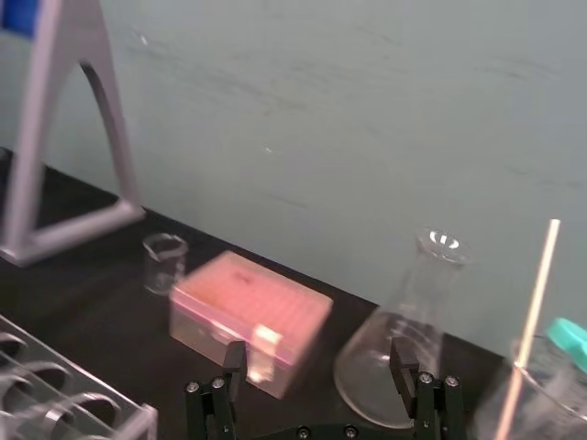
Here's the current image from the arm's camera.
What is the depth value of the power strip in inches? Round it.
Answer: Power strip not found.
How far does the camera sit from the surface at column 203, row 350 in inches? Round it.
Answer: 12
Do you see a flask anywhere? (yes/no)
Answer: Yes.
